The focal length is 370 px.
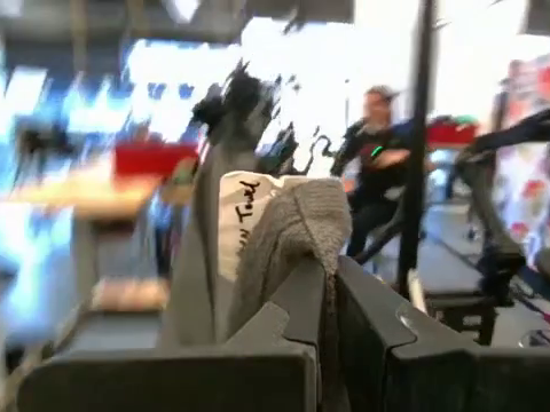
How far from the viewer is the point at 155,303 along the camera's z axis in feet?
3.42

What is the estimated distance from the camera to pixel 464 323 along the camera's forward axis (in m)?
0.85

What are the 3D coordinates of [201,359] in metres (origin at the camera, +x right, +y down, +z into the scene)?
(-0.007, 0.015, 0.036)

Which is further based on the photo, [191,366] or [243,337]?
[243,337]

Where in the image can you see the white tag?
[242,223]

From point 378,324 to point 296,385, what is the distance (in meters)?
0.03

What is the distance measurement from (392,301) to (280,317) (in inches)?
0.93

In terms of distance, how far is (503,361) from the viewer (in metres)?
0.03

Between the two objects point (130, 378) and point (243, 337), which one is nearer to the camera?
point (130, 378)

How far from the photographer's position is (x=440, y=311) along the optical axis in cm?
83.5

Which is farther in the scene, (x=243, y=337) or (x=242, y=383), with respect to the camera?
(x=243, y=337)

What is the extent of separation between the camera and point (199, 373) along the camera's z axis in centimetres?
3.6

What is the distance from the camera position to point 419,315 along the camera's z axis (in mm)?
68

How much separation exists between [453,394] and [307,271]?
0.179ft

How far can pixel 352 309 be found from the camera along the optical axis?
0.08 m

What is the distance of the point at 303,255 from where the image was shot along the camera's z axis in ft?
0.34

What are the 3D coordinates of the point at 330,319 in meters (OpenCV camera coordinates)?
(0.014, 0.028, 0.091)
